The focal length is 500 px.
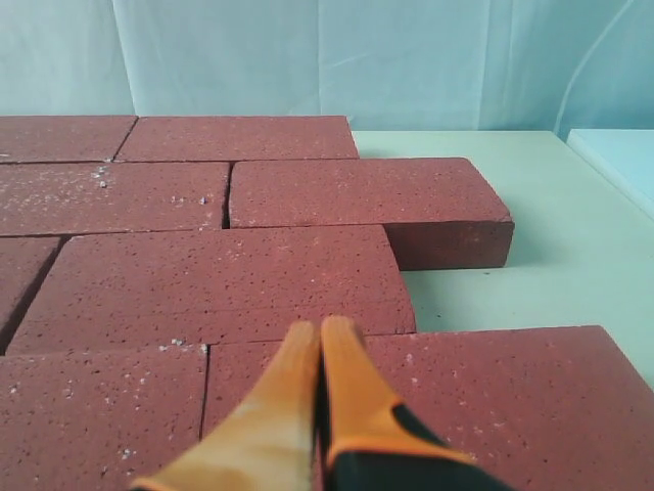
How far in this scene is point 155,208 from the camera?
16.10 inches

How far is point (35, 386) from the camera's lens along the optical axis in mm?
262

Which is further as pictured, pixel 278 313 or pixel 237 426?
pixel 278 313

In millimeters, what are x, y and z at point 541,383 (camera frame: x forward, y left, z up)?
(273, -116, -85)

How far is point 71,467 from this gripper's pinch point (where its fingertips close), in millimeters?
173

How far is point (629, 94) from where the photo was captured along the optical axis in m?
0.694

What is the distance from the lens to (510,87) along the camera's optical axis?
26.85 inches

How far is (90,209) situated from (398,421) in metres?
0.387

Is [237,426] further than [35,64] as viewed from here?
No

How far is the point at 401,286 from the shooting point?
0.338 m

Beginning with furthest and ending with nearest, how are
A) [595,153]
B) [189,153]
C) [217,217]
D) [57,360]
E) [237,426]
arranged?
[595,153]
[189,153]
[217,217]
[57,360]
[237,426]

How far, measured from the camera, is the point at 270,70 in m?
0.658

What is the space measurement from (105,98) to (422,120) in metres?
0.426

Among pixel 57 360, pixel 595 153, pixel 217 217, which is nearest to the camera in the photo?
pixel 57 360

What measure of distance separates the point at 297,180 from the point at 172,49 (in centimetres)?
31.0

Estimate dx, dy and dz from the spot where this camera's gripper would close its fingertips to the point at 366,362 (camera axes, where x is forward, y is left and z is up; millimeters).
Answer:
(-26, -8, 6)

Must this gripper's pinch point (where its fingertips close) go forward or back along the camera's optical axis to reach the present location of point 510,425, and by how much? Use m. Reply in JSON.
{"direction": "forward", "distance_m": 0.131}

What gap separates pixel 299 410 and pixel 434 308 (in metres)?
0.330

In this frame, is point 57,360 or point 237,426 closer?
point 237,426

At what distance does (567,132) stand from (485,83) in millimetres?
148

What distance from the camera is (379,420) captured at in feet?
0.249

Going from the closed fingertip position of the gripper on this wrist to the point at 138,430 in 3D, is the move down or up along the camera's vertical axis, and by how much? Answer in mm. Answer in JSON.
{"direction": "down", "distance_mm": 67}

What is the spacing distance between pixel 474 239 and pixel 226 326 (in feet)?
0.731

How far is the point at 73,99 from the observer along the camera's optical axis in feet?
2.194

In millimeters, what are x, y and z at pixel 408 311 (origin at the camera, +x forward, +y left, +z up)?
(319, -52, -55)

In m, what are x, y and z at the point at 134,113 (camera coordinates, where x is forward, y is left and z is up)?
(0.681, 0.257, 0.149)

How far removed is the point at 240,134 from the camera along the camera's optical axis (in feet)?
1.764
